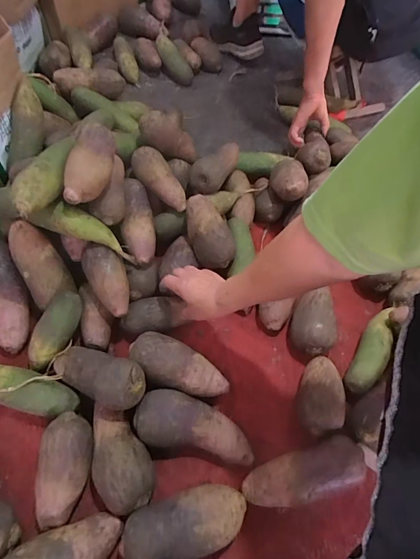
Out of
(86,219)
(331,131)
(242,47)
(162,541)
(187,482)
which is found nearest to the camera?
(162,541)

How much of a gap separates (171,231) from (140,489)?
441 mm

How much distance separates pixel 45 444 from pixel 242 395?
0.300 metres

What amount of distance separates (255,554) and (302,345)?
305mm

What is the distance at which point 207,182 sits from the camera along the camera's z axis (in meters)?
0.694

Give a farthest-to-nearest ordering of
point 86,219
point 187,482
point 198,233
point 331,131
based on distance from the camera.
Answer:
point 331,131
point 198,233
point 86,219
point 187,482

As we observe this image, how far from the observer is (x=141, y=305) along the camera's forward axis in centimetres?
61.6

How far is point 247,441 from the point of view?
528mm

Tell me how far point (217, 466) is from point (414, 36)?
1003 millimetres

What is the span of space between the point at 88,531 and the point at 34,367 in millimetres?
251

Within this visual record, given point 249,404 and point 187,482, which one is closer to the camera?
point 187,482

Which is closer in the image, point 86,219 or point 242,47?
point 86,219

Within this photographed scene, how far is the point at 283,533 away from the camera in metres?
0.480

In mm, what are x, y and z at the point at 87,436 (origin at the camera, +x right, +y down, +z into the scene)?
(-171, 219, 485)

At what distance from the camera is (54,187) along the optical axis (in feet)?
1.720

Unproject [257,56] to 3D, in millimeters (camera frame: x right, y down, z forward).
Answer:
(153, -713, 1134)

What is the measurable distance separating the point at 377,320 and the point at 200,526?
17.63 inches

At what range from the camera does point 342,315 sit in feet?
2.275

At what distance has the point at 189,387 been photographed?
543 mm

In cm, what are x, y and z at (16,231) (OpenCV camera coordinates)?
(-30.9, -7.7, 55.7)

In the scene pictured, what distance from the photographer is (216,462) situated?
530mm

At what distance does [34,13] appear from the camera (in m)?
0.935

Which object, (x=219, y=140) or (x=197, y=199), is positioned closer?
(x=197, y=199)
